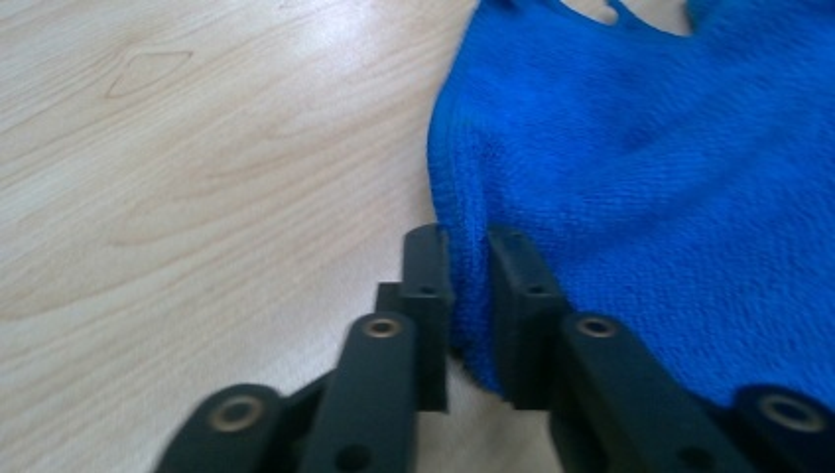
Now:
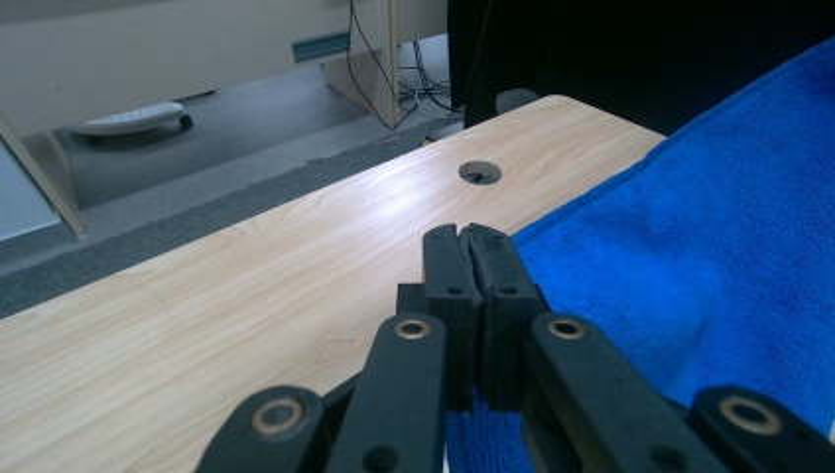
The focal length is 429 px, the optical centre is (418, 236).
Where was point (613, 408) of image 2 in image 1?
on the gripper
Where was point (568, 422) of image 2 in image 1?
on the gripper
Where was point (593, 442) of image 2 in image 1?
on the gripper
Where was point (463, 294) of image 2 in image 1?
on the gripper
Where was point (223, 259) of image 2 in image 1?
out of view
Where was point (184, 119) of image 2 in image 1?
out of view
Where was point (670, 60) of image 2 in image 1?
out of view
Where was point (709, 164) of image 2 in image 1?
out of view
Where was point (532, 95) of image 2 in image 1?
out of view
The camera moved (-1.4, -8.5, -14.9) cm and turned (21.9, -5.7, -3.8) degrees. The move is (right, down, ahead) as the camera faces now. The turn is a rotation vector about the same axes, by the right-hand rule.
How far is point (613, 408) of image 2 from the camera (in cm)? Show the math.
Same point in image 1: it moves with the camera, so can't triangulate
Estimated depth ≈ 5.5 cm
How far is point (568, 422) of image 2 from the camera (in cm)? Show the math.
Same point in image 1: it moves with the camera, so can't triangulate
Estimated depth ≈ 5.9 cm
